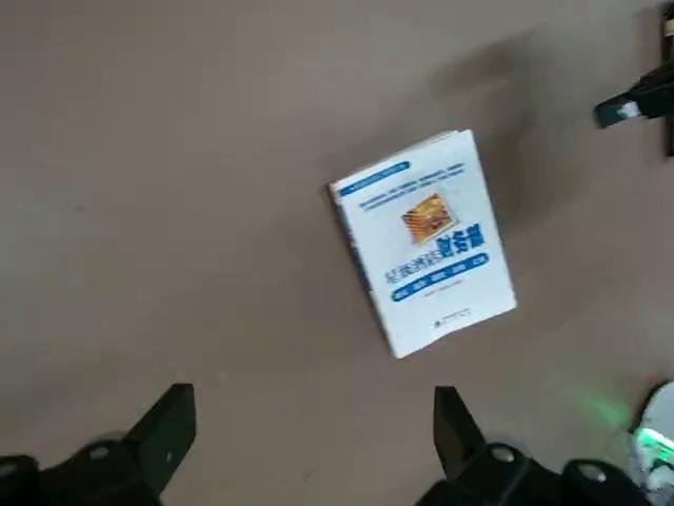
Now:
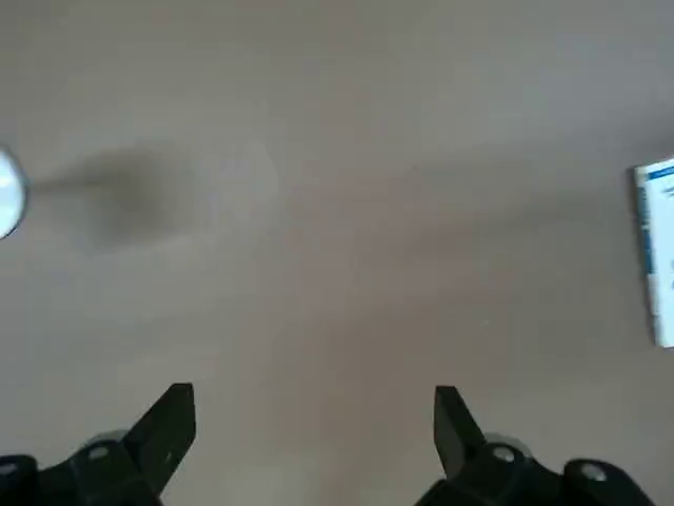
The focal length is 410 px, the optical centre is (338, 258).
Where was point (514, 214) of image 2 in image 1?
[210, 256]
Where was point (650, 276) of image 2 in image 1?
[371, 293]
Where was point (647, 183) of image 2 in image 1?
[342, 200]
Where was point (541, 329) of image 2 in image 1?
[276, 373]
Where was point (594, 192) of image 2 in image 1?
[295, 215]
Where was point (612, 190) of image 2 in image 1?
[313, 210]
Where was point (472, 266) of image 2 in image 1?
[174, 325]
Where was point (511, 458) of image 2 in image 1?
on the gripper
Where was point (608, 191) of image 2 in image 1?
[309, 212]
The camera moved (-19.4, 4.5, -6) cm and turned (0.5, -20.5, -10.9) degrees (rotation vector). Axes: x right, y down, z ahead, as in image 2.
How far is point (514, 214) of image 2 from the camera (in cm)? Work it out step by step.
Same point in image 1: (210, 256)
Lens distortion: small
Without the rotation = (210, 256) rotated by (-0.5, 20.5, 10.9) degrees = (362, 250)
Disparity in x = 362 - 514 = -152 px
Pixels from centre = 362 - 338 = 24 px
Depth = (focal length * move right - pixels from centre * move ahead) / disparity = (410 * (-19.4) - 24 * (-6)) / (-152) = (-7954 - (-144)) / (-152) = -7810 / (-152) = 51.4 cm
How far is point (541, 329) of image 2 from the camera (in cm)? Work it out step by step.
Same point in image 1: (276, 373)
Lens distortion: small
Without the rotation = (276, 373) rotated by (-0.5, 20.5, 10.9) degrees = (402, 377)
Disparity in x = 402 - 541 = -139 px
Pixels from centre = 402 - 338 = 64 px
Depth = (focal length * move right - pixels from centre * move ahead) / disparity = (410 * (-19.4) - 64 * (-6)) / (-139) = (-7954 - (-384)) / (-139) = -7570 / (-139) = 54.5 cm
